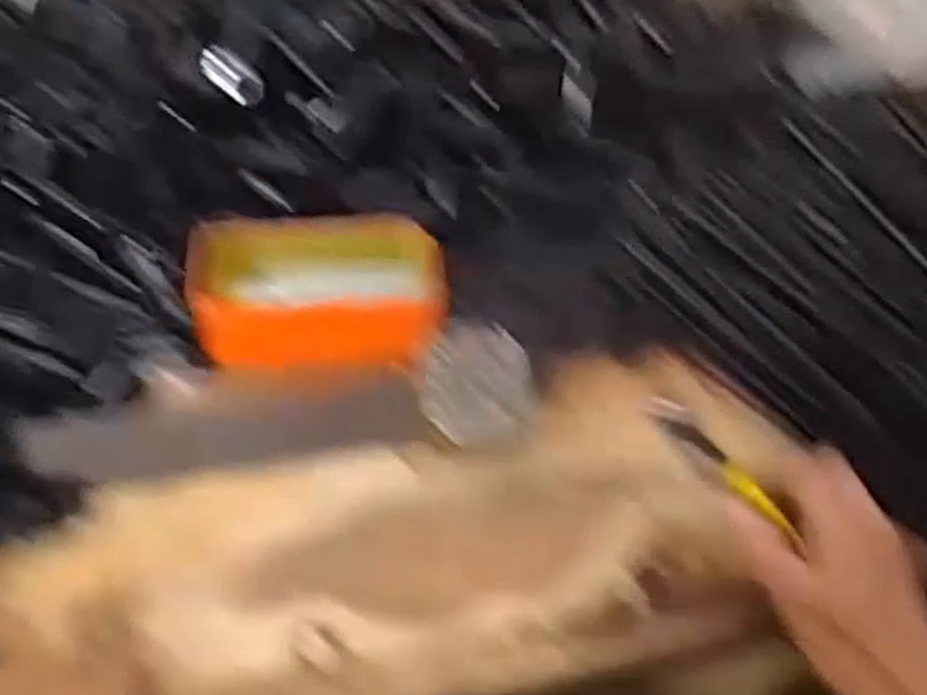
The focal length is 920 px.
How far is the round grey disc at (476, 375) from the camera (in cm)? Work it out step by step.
Edges: (414, 390), (539, 390)
Physical size ≈ 7.5 cm
Size in pixels = 539 - 414 = 125 px
Depth = focal length × physical size / size in pixels = 920 × 7.5 / 125 = 55.2 cm
